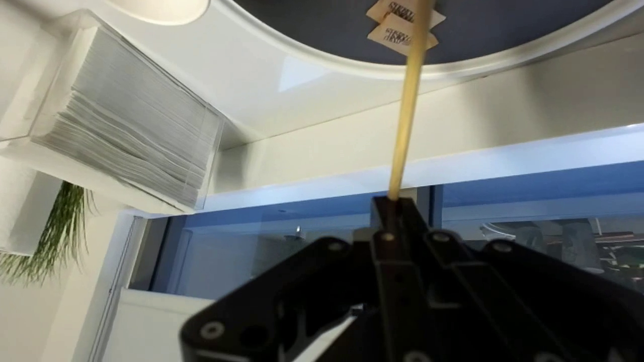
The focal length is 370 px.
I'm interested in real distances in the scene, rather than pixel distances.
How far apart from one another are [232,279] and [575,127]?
1.037 meters

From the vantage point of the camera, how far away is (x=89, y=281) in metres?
1.075

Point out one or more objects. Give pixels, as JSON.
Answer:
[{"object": "wooden stirrer", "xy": [409, 95]}]

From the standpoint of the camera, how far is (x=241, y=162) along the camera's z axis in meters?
0.763

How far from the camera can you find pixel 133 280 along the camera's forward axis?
1.103 meters

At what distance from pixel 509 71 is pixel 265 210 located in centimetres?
72.4

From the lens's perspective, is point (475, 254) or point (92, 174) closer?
point (475, 254)

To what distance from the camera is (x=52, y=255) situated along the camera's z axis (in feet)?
2.437

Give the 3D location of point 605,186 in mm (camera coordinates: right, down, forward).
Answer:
(437, 6, 576)

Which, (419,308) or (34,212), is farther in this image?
(34,212)

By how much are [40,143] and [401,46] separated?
409 mm

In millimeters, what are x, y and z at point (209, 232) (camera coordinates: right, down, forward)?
(-393, 171, 1260)

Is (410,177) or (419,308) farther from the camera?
(410,177)

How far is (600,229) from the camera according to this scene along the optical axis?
2.947ft

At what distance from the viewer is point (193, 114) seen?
60.9cm

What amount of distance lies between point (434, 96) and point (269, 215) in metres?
0.659

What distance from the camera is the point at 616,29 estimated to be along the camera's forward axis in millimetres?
376

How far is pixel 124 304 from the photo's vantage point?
1.041 m
